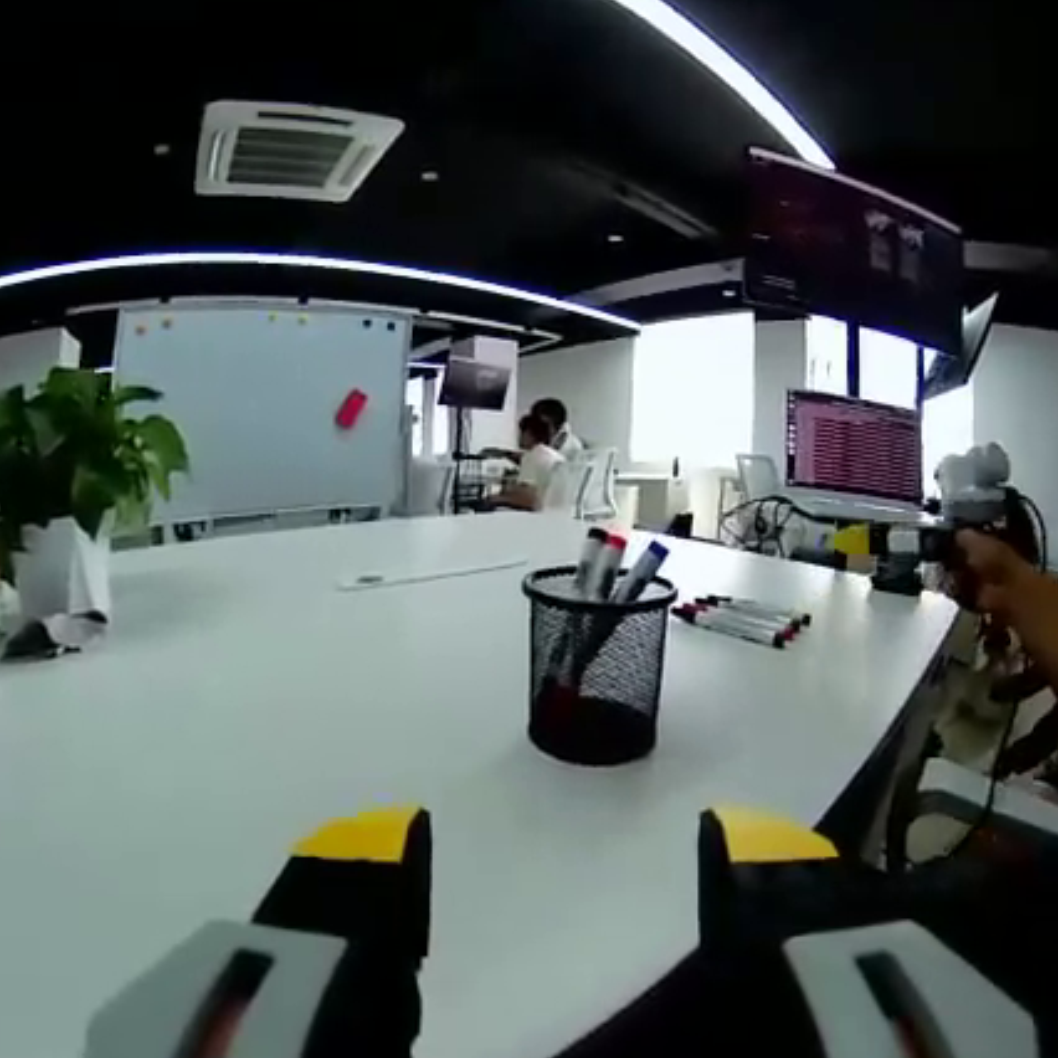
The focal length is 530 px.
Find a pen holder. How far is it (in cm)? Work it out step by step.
Position in the image: (597, 654)
Edge pixels: (529, 659), (662, 677)
Size in pixels = √((662 - 529)² + (677 - 659)²) = 134 px
Actual size ≈ 7.7 cm
Depth = focal length · actual size / size in pixels = 530 · 7.7 / 134 = 30.5 cm
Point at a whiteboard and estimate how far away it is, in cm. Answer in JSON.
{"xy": [254, 381], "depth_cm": 118.4}
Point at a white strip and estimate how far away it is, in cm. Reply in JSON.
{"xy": [182, 257], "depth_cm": 259.6}
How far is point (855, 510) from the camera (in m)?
0.874
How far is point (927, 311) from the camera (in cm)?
85.1
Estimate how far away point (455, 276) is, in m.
4.126
